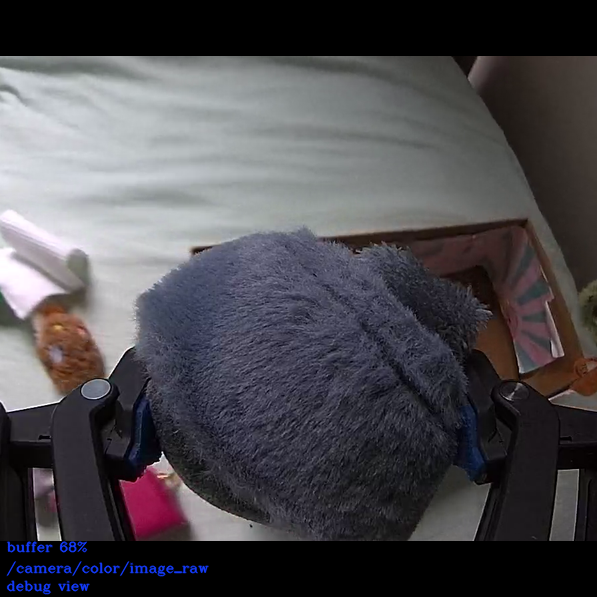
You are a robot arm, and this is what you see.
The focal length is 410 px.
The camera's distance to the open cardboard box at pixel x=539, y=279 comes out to 334 mm.
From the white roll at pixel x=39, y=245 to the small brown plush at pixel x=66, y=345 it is 98 mm.
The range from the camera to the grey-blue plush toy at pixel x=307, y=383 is 80 mm.
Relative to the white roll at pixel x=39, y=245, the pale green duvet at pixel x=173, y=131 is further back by 116 mm.
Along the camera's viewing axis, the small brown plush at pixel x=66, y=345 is 315 mm out.
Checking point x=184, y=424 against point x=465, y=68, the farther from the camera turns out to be point x=465, y=68.
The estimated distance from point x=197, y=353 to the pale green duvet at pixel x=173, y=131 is 431 mm.
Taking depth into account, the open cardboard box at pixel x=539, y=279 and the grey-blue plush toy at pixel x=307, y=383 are 336 mm apart.
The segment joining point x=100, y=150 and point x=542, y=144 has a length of 723 mm.
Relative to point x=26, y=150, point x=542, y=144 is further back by 216 mm.
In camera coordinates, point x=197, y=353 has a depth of 87 mm.
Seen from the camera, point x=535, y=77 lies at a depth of 588 mm.
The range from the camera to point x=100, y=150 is 423 mm.
